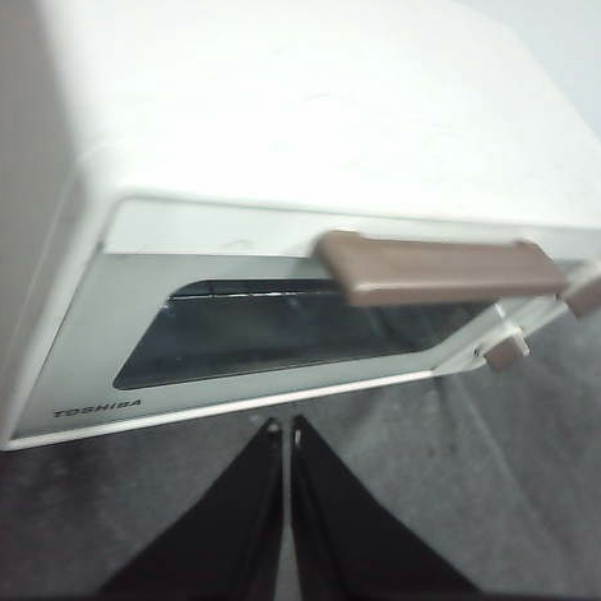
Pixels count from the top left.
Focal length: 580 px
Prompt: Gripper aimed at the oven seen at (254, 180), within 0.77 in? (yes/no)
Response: No.

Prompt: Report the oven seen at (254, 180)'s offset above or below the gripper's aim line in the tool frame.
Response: Up by 1.7 in.

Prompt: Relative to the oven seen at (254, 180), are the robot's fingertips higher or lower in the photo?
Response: Lower.

